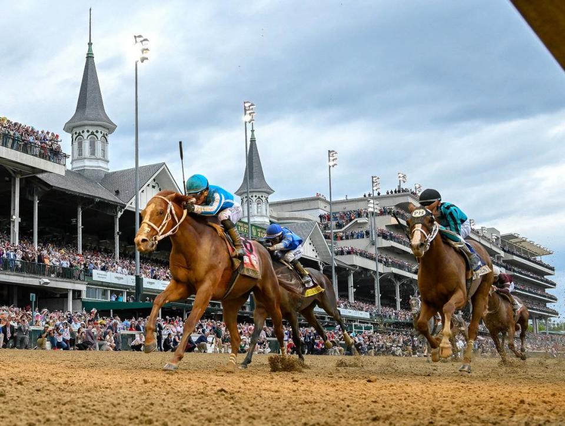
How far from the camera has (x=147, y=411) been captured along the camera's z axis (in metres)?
5.76

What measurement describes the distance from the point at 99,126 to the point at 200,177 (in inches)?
1866

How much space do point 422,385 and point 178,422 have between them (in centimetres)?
425

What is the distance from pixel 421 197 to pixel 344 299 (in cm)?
5693

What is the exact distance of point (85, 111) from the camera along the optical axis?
56.3 meters

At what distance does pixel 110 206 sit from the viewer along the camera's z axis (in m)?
41.7

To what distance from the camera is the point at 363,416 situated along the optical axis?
5.80 m

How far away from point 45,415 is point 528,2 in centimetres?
453

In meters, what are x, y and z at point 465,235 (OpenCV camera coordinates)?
(3.27, 0.39, 12.52)

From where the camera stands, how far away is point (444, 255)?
37.4ft

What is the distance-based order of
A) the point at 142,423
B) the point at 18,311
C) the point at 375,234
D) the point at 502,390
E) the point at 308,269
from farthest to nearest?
the point at 375,234 > the point at 18,311 > the point at 308,269 > the point at 502,390 > the point at 142,423

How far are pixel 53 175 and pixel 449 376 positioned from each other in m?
32.1

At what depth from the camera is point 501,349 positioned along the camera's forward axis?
17.3 metres

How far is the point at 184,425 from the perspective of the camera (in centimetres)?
527

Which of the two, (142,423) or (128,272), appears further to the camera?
(128,272)

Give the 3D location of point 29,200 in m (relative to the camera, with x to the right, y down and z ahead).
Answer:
(-13.64, -0.68, 37.69)

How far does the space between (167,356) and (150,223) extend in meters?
8.66

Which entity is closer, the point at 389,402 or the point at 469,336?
the point at 389,402

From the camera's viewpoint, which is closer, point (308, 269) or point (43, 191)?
point (308, 269)

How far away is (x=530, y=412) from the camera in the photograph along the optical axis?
6188 mm

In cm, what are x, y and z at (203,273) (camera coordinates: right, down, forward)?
(-118, 90, 1048)

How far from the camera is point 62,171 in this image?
35219 millimetres

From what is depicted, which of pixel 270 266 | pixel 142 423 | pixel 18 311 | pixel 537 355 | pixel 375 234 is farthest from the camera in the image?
pixel 375 234
